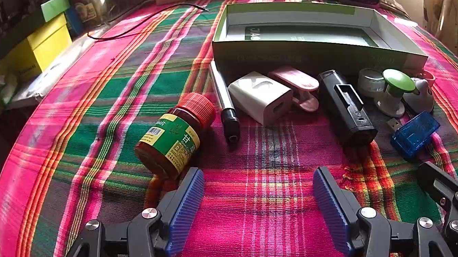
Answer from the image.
Not the length, the width: how wide is the white charger in cm?
4.6
What's the depth of the green-topped knob in this frame in cm?
14.9
Which has more distance from the camera: the open green-and-white box or the pink clip?
open green-and-white box
i need the depth for the red cap
I need it in cm.
13.2
Can you tell how far the pen is from the camera in cm?
14.1
